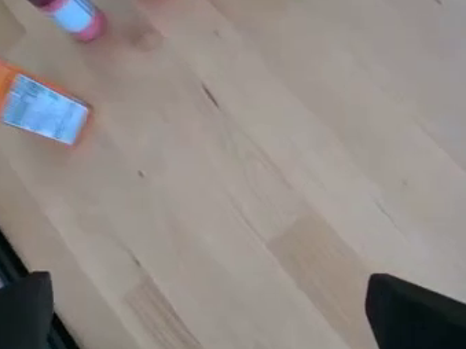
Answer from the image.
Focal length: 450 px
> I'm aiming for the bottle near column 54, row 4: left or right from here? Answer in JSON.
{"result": "left"}
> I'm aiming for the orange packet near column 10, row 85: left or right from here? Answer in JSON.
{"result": "left"}
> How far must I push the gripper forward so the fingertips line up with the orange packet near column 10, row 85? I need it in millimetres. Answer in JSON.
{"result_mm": 218}
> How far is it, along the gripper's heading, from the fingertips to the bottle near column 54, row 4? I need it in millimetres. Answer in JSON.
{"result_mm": 288}
